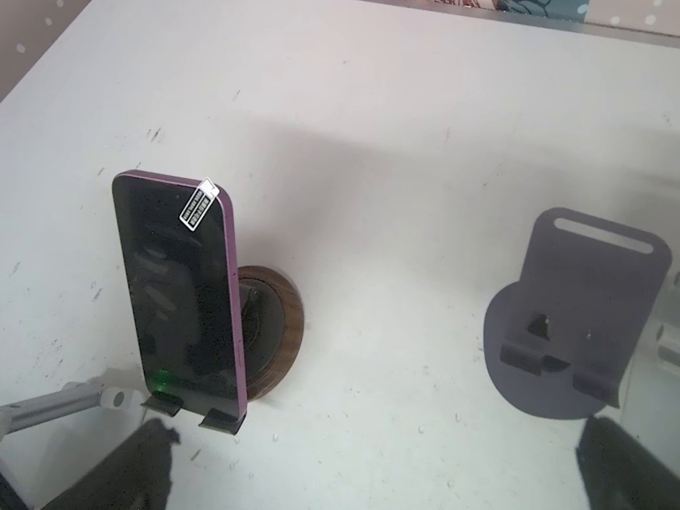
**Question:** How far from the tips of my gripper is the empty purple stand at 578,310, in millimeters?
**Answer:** Roughly 152 millimeters

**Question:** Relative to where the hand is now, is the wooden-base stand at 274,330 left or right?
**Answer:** Left

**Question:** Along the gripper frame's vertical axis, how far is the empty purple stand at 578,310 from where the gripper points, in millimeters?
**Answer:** Down 52 millimeters

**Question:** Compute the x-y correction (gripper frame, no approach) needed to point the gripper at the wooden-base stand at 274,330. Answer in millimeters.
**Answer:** Left 76 millimeters, then down 125 millimeters

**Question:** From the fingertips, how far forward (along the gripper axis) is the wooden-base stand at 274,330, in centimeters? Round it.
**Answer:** Roughly 17 centimeters

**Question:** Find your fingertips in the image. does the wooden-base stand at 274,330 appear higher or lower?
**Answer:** Higher

